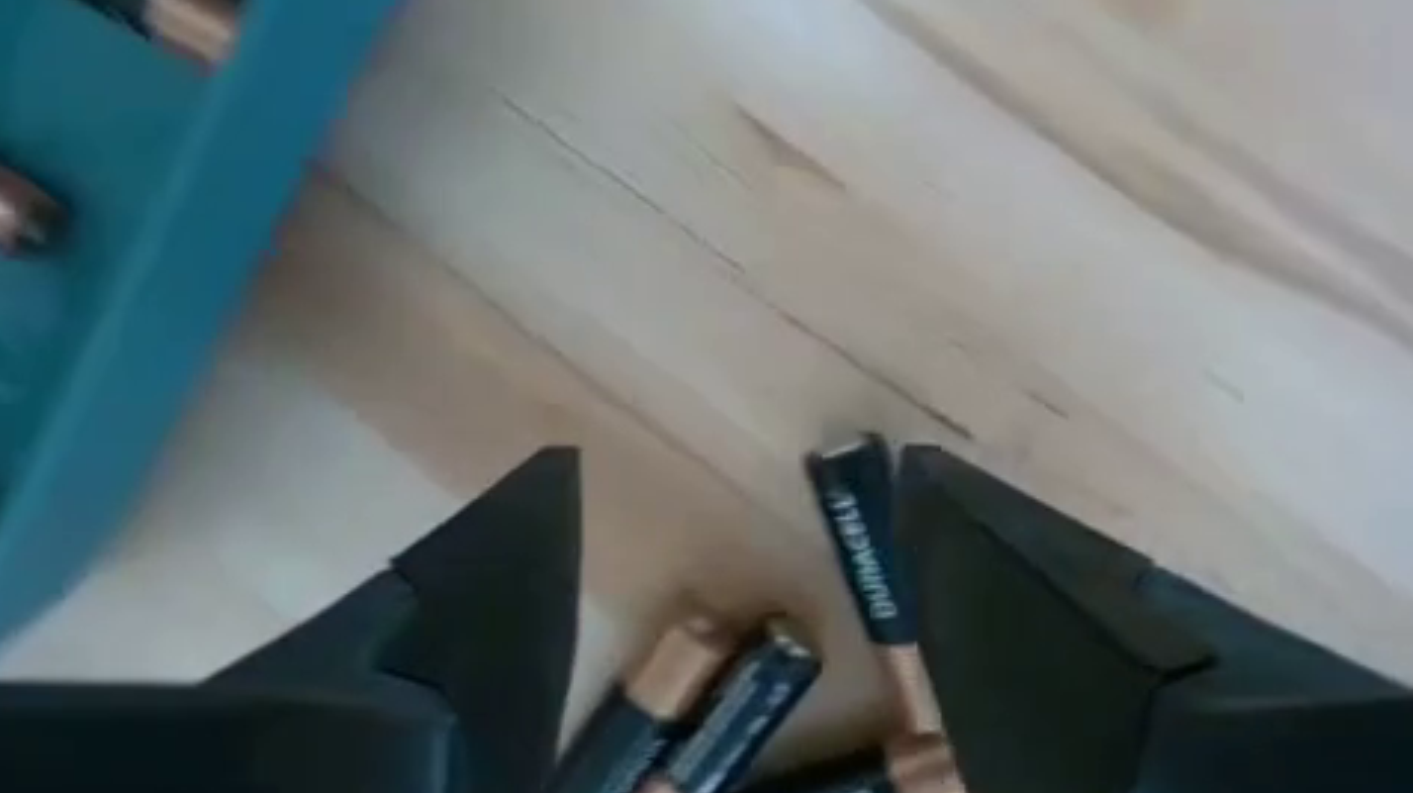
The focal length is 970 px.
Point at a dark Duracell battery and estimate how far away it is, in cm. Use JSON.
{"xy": [636, 726], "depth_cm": 16.4}
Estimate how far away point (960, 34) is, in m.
0.147
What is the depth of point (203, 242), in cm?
14.0
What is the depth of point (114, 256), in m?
0.181
